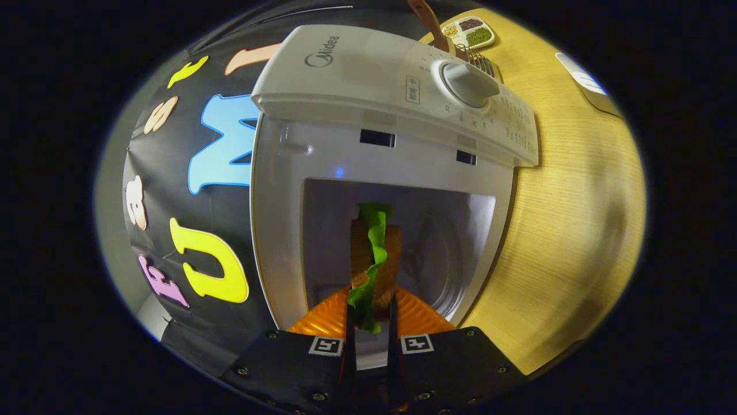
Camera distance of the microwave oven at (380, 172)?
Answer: ~4.4 in
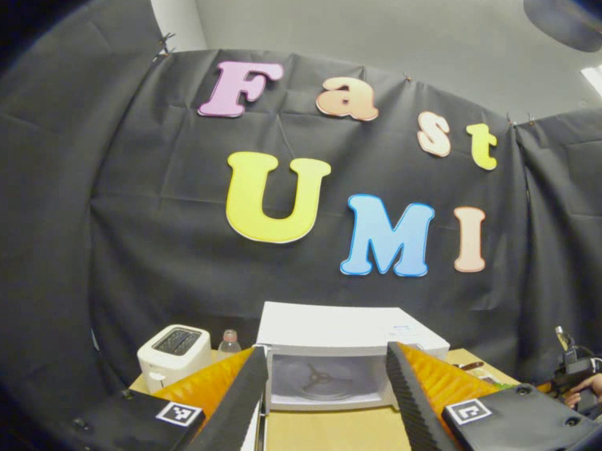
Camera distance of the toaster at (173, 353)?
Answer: ~18.2 in
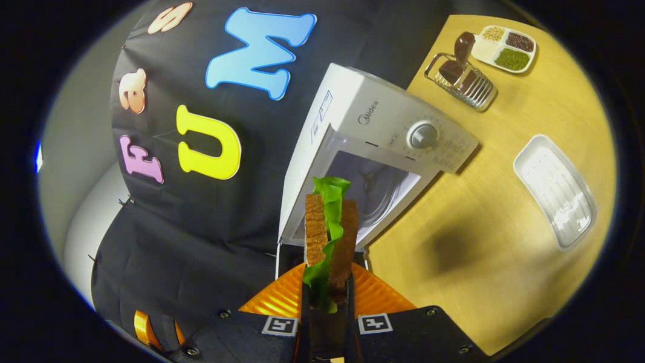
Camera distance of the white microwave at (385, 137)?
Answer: ~8.8 in
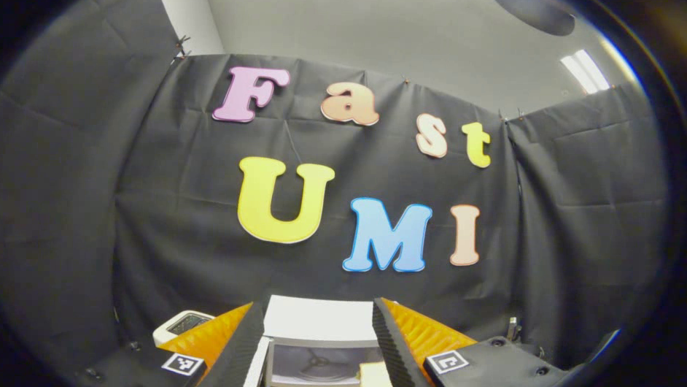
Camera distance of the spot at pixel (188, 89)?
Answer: ~31.9 in
